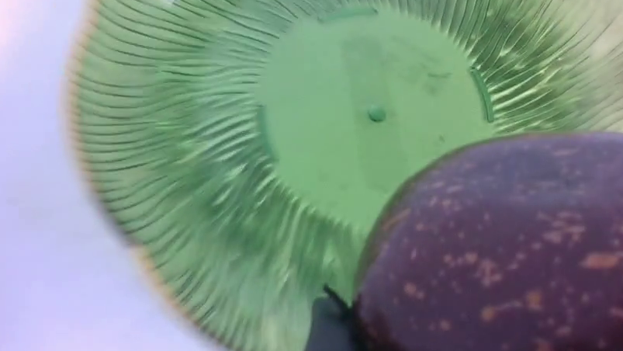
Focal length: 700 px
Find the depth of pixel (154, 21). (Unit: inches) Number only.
11.7
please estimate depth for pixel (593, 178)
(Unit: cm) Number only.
9.4
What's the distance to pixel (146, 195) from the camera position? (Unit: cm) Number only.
27.3
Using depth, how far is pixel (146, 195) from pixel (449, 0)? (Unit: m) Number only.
0.175
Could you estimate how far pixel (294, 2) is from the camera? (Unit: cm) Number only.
33.0
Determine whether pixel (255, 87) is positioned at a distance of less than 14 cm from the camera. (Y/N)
N
